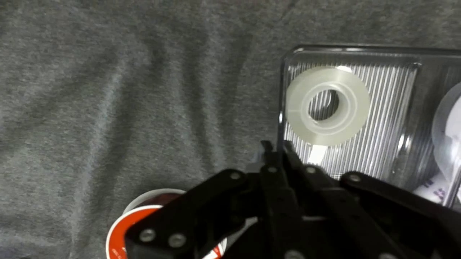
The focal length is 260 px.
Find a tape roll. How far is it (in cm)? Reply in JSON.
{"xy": [329, 131], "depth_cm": 20.2}
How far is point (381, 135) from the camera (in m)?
0.214
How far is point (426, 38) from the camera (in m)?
0.188
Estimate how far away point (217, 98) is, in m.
0.202
